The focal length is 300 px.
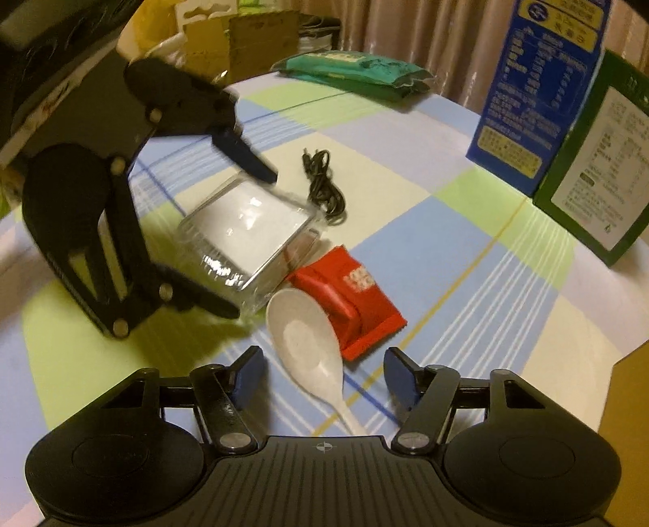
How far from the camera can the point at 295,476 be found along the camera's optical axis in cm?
4.6

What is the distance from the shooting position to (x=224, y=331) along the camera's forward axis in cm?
17.4

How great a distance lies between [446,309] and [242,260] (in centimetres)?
13.2

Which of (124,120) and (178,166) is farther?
(178,166)

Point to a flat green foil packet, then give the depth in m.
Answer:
[357, 73], 0.352 m

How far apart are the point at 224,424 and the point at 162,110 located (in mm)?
159

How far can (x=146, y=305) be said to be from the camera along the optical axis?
0.389 ft

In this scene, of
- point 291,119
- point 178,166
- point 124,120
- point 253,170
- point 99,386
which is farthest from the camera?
point 291,119

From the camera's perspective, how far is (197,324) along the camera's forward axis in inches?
6.88

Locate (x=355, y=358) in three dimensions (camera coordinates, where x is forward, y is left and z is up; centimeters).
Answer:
(16.8, -1.8, -4.3)

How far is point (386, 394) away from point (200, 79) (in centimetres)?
22.5

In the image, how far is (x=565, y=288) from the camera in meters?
0.21

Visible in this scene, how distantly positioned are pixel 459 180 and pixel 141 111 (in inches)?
11.10

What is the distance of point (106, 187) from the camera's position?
0.10 meters

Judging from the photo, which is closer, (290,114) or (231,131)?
(231,131)

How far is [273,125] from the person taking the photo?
12.35 inches

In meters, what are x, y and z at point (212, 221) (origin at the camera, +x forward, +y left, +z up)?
(0.172, 0.066, 0.036)

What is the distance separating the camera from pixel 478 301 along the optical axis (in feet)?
0.64
